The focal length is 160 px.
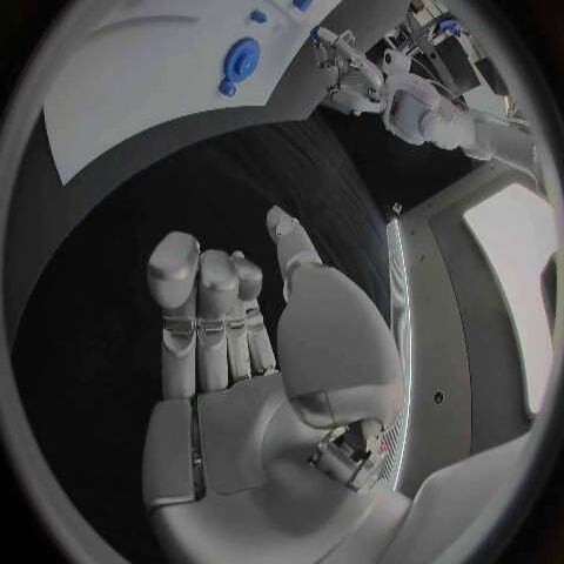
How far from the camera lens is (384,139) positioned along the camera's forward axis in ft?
5.396

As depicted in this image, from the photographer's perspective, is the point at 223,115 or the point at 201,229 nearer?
the point at 223,115

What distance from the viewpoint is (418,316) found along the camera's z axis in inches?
51.36

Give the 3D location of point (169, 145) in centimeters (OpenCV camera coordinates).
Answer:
(-16.7, -17.0, 17.6)

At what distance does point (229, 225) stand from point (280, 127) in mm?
973

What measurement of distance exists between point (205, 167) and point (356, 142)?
241.8cm

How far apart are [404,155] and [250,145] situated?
232.0cm

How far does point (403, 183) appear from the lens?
6.175 feet

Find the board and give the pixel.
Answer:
(153, 71)

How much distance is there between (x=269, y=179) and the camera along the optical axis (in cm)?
87.4

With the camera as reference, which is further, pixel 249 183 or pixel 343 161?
pixel 343 161

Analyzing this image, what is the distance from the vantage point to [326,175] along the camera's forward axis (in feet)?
4.418

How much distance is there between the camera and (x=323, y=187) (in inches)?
49.44

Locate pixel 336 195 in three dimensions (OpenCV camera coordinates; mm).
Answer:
(565, -664, 1375)

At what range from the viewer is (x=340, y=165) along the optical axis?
5.533 ft

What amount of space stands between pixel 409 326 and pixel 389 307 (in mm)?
337

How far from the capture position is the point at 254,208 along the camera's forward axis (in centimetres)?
76.0

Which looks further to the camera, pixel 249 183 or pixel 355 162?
pixel 355 162
